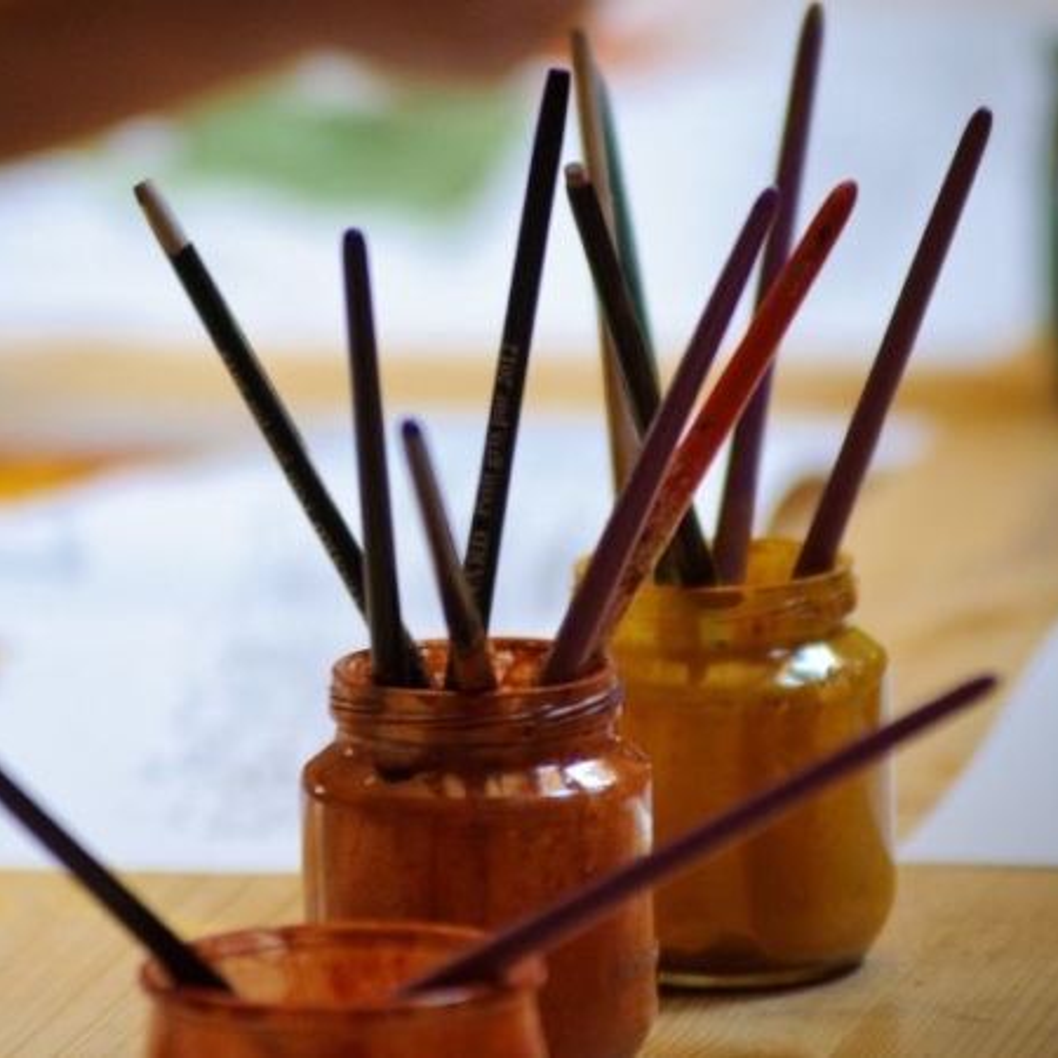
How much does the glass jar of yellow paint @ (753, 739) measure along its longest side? Estimated 8.9 cm.
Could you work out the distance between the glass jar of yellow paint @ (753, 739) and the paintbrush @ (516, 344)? It's about 11.7 cm.
